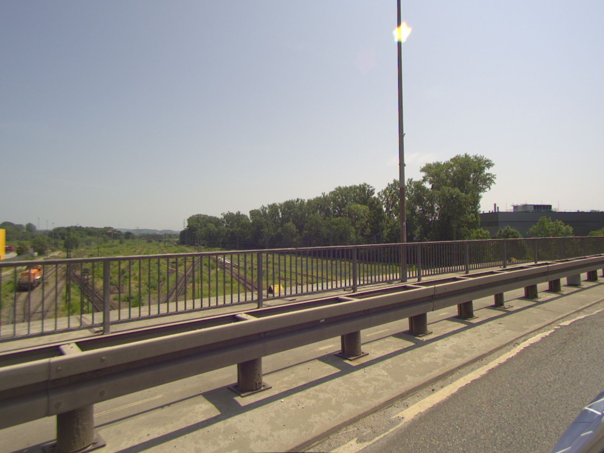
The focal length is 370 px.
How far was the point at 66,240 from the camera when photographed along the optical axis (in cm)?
5260

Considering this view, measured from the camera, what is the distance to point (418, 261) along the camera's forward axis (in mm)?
9732

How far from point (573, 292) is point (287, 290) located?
203 feet

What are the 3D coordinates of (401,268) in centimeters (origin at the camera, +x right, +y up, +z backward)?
(244, -98, -923)

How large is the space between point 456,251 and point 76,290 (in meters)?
74.7

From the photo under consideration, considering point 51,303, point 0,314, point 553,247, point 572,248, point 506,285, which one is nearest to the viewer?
point 506,285

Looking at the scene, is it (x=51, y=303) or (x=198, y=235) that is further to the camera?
(x=51, y=303)

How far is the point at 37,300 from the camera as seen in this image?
197 feet

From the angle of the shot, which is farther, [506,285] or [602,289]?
[602,289]

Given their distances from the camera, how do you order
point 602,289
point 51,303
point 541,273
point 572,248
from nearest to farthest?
1. point 541,273
2. point 602,289
3. point 572,248
4. point 51,303

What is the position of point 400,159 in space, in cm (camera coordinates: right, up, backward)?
(257, 168, -981)

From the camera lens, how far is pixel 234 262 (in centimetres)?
624

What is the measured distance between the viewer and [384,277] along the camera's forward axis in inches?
412

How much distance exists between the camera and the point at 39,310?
5216cm

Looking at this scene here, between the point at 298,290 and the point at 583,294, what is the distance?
61.7m

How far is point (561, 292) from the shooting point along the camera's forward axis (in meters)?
7.98

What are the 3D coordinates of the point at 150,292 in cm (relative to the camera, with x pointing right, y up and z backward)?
(-2768, -1152, -6786)

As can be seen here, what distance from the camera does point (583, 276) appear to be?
9145mm

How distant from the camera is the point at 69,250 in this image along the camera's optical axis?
52804mm

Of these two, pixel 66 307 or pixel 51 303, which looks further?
pixel 51 303

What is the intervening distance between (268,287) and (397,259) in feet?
211

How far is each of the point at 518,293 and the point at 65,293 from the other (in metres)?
59.0

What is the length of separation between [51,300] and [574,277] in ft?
230
